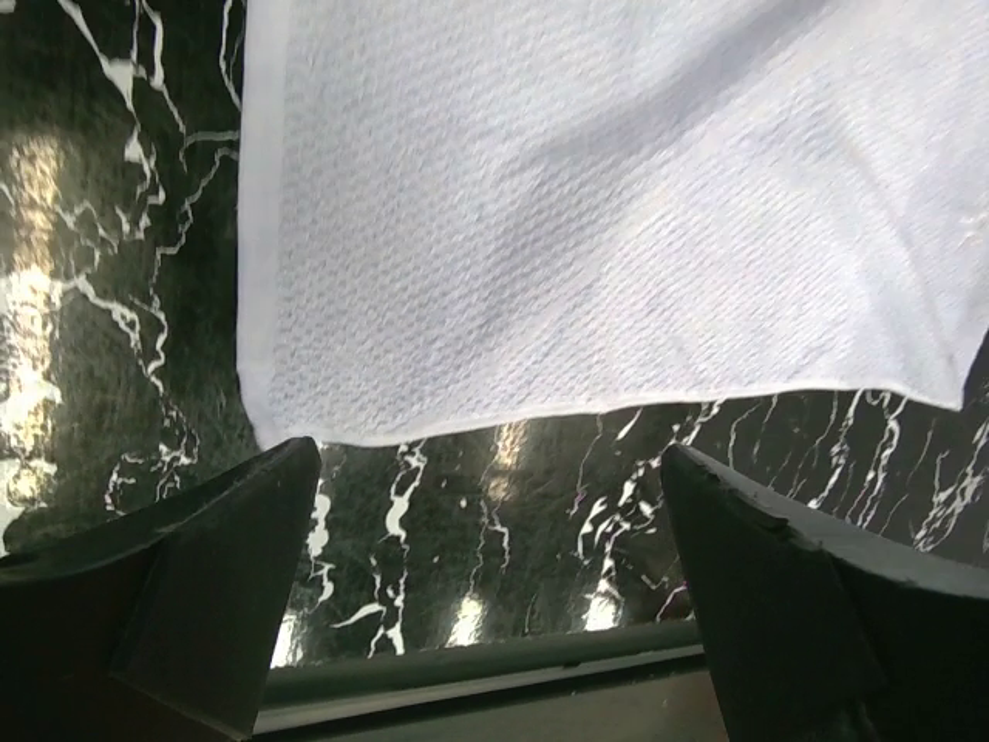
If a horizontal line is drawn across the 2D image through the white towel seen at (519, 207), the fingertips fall below it.
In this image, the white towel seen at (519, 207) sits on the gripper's right.
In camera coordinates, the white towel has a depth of 9.3 in.
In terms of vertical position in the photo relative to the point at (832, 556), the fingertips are further up.
